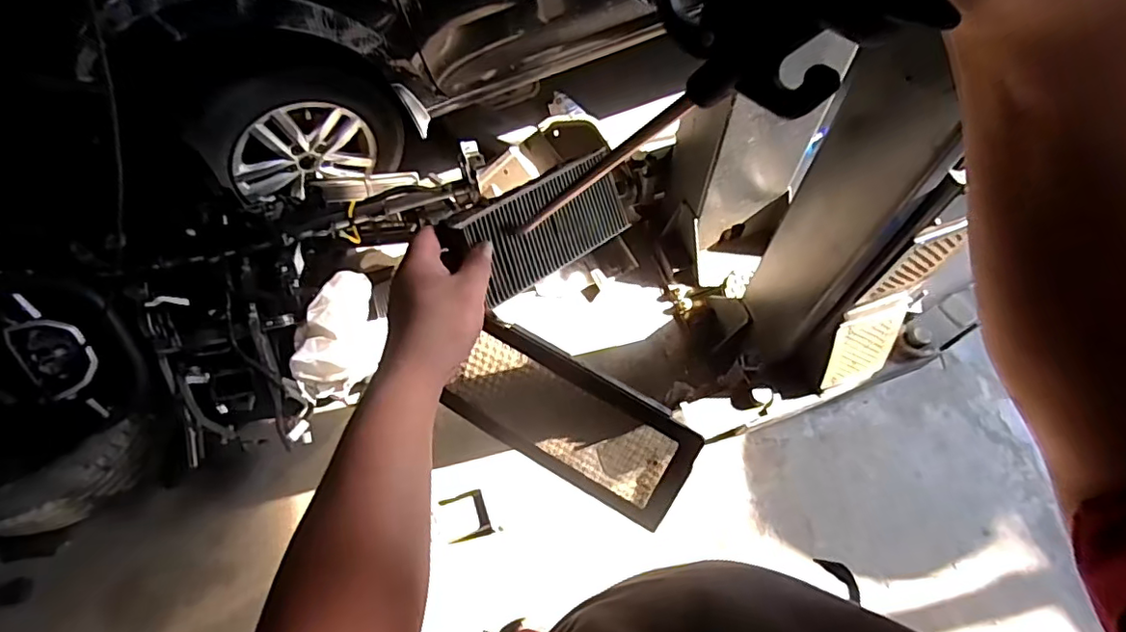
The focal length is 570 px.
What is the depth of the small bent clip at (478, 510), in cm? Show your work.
Opposite edges: (446, 541), (493, 526)
True size ~ 11.8 cm
Apparent size = sqrt((493 - 446)**2 + (541 - 526)**2) = 49 px
Distance = focal length * true size / apparent size = 570 * 11.8 / 49 = 137.3 cm
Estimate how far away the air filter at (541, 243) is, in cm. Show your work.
Opposite edges: (449, 270), (617, 192)
True size ~ 16.7 cm
Apparent size = sqrt((617 - 449)**2 + (270 - 192)**2) = 185 px
Distance = focal length * true size / apparent size = 570 * 16.7 / 185 = 51.5 cm
